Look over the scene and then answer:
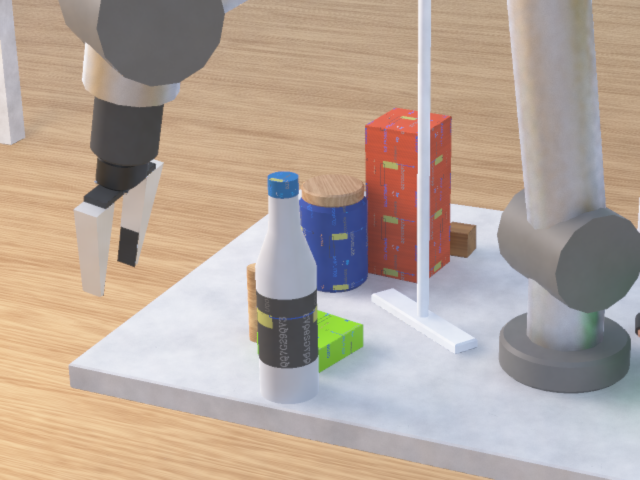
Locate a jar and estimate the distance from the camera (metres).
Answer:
(336, 230), 1.726 metres

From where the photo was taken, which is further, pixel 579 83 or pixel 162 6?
pixel 579 83

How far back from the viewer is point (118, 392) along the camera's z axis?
1.594 m

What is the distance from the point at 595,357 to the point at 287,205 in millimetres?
349

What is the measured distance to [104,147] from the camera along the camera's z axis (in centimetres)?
124.3

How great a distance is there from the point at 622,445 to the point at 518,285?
374mm

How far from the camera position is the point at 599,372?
1518mm

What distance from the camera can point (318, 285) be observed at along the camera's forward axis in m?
1.758

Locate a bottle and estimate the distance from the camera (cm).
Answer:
(286, 300), 147.3 cm

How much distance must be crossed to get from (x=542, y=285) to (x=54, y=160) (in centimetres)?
280.3

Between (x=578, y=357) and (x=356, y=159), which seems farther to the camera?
(x=356, y=159)

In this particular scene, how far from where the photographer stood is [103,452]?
105.84 inches

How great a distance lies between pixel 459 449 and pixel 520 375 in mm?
139

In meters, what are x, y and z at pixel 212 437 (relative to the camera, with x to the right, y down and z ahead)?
(-0.193, 0.355, 2.729)

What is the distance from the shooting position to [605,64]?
192.77 inches

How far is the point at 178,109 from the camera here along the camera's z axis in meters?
4.544

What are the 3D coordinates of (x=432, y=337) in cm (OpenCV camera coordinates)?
(12.1, 10.5, 163.9)

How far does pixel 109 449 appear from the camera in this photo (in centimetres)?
269.8

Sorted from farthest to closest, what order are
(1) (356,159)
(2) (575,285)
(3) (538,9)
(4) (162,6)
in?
(1) (356,159) > (2) (575,285) > (3) (538,9) > (4) (162,6)
